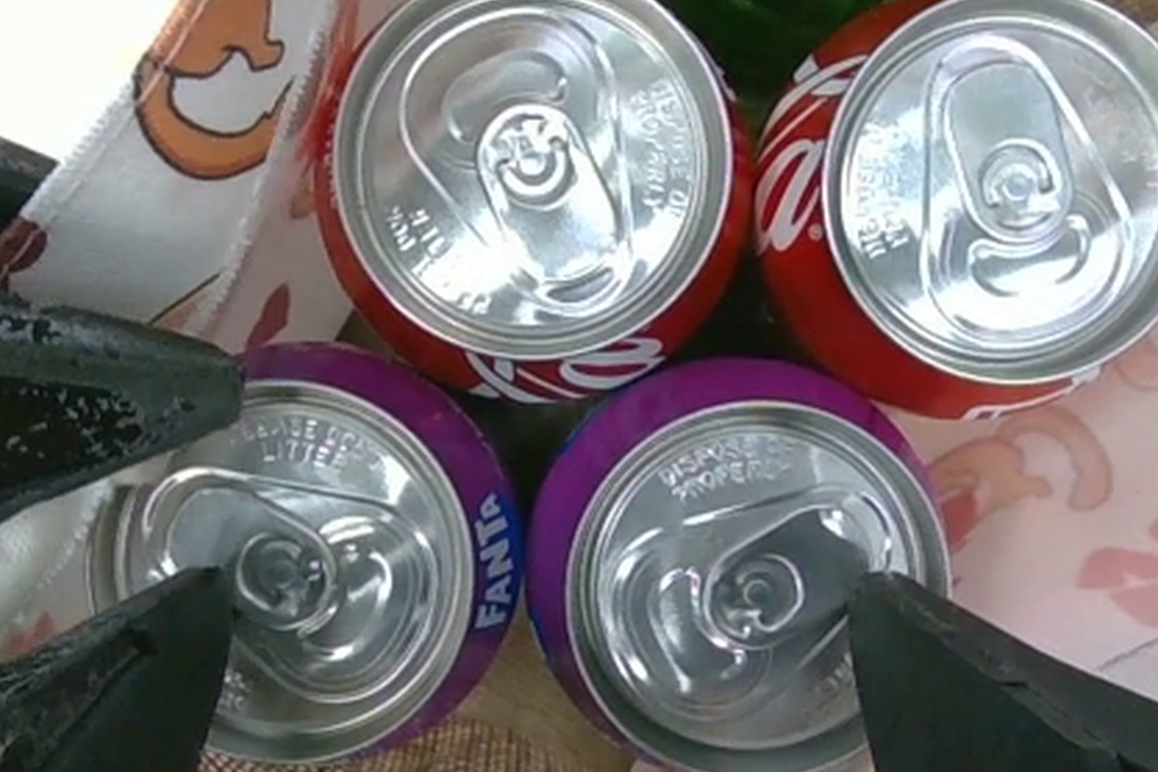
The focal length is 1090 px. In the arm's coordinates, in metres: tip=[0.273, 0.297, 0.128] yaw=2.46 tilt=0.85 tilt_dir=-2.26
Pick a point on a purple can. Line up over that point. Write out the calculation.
Purple can: pixel (351, 506)
Going straight down, the gripper lands at: (536, 580)
Offset right in the picture ~ -0.025 m
Offset up in the picture ~ 0.010 m
Picture right, in the arm's axes = (cos(yaw), sin(yaw)) = (cos(2.46), sin(2.46)) = (-0.777, 0.630)
Picture up, in the arm's axes = (-sin(yaw), cos(yaw)) = (-0.630, -0.777)
Move = offset right * picture right + offset up * picture up = -0.025 * (-0.777, 0.630) + 0.010 * (-0.630, -0.777) = (0.013, -0.024) m
New position = tip + move = (0.273, 0.297) + (0.013, -0.024) = (0.286, 0.273) m
Length of the move = sqrt(0.013**2 + (-0.024)**2) = 0.027 m
Already lined up (within 0.02 m)? 0.027 >= 0.02, so no
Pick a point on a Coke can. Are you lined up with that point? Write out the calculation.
Coke can: pixel (987, 187)
Going straight down, the gripper lands at: (536, 580)
Offset right in the picture ~ 0.061 m
Offset up in the picture ~ 0.056 m
Picture right, in the arm's axes = (cos(yaw), sin(yaw)) = (cos(2.46), sin(2.46)) = (-0.777, 0.630)
Picture up, in the arm's axes = (-sin(yaw), cos(yaw)) = (-0.630, -0.777)
Move = offset right * picture right + offset up * picture up = 0.061 * (-0.777, 0.630) + 0.056 * (-0.630, -0.777) = (-0.083, -0.005) m
New position = tip + move = (0.273, 0.297) + (-0.083, -0.005) = (0.190, 0.292) m
Length of the move = sqrt((-0.083)**2 + (-0.005)**2) = 0.083 m
Lined up (within 0.02 m)? 0.083 >= 0.02, so no
